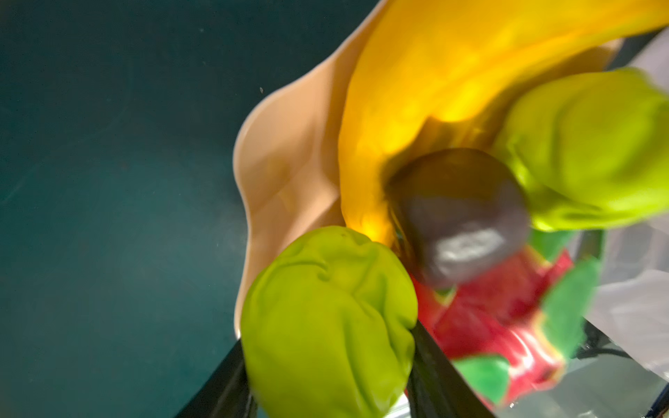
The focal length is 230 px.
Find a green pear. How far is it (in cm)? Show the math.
Location: (326, 289)
Endpoints: (240, 322), (416, 322)
Size in pixels = 416 − 240 = 176 px
Actual size ≈ 5.5 cm
Distance = focal length × actual size / size in pixels = 230 × 5.5 / 176 = 7.2 cm
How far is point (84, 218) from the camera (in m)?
0.144
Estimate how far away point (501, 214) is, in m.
0.088
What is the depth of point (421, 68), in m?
0.069
